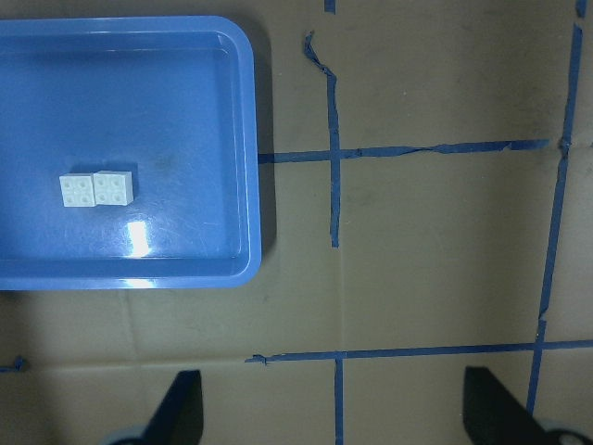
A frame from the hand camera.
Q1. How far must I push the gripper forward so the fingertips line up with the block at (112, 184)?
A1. 285 mm

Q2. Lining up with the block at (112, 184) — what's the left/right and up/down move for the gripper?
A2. left 202 mm, then up 71 mm

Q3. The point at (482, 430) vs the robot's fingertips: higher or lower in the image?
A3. lower

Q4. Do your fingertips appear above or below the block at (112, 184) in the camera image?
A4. below

